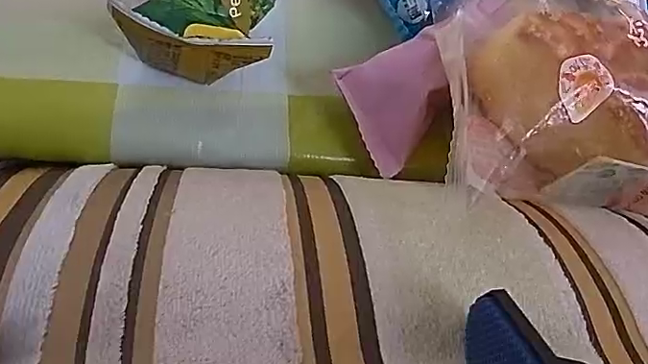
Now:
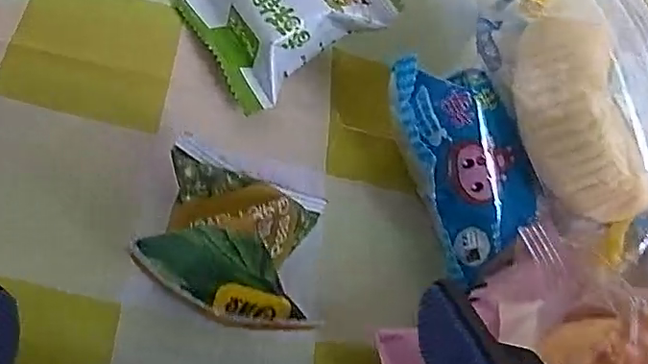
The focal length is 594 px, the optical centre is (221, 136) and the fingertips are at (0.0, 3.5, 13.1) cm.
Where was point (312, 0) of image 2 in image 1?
out of view
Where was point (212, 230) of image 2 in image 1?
out of view
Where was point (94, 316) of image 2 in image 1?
[96, 91]
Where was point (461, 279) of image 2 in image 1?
[407, 33]
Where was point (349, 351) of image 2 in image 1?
[321, 101]
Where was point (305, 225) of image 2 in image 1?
[262, 2]
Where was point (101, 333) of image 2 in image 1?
[102, 103]
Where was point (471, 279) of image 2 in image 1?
[414, 29]
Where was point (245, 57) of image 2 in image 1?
out of view
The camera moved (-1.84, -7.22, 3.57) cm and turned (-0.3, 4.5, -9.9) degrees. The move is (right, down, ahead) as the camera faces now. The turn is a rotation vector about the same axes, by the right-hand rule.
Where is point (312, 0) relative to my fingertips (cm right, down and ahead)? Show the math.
In image 1: out of view, so can't triangulate
Depth by eye ≈ 19.2 cm
Right of the camera = (x − centre x) × depth / focal length = (312 − 221) × 19.2 / 594 = 2.9 cm
Down from the camera = (y − centre y) × depth / focal length = (0 − 136) × 19.2 / 594 = -4.4 cm
Offset = (right, down, depth) − fingertips = (2.9, -4.4, 19.2) − (0.0, 3.5, 13.1) = (2.9, -7.9, 6.1) cm
Would closing now pinch that exact spot? no
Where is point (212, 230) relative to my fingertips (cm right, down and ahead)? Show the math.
In image 1: out of view, so can't triangulate
Depth by eye ≈ 14.2 cm
Right of the camera = (x − centre x) × depth / focal length = (212 − 221) × 14.2 / 594 = -0.2 cm
Down from the camera = (y − centre y) × depth / focal length = (230 − 136) × 14.2 / 594 = 2.2 cm
Offset = (right, down, depth) − fingertips = (-0.2, 2.2, 14.2) − (0.0, 3.5, 13.1) = (-0.2, -1.3, 1.1) cm
Would closing now pinch that exact spot? maybe
